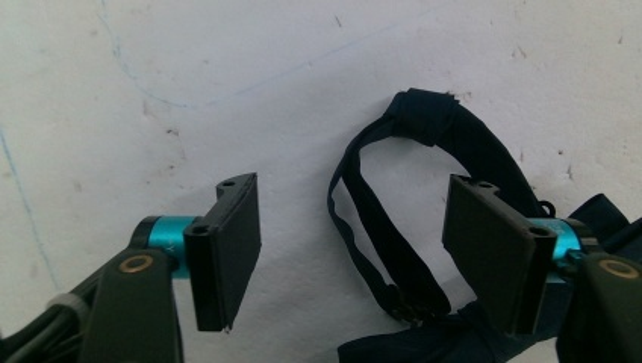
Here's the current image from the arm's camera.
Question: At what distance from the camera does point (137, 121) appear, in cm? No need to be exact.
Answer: Roughly 13 cm.

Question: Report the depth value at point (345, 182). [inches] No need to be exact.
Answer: It's 5 in away.

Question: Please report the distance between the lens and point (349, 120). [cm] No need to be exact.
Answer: It's about 14 cm away.

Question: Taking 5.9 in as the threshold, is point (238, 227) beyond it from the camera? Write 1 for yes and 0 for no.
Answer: 0

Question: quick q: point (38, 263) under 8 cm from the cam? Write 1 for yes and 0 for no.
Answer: 0

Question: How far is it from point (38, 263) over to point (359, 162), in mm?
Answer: I'd say 128 mm.

